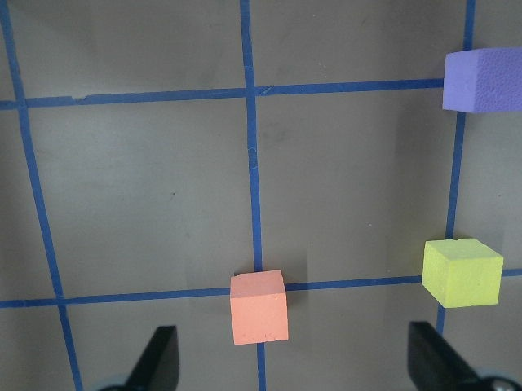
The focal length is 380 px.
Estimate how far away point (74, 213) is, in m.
0.436
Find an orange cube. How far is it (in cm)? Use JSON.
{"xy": [258, 293], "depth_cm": 41.2}
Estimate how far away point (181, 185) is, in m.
0.433
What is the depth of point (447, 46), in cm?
40.5
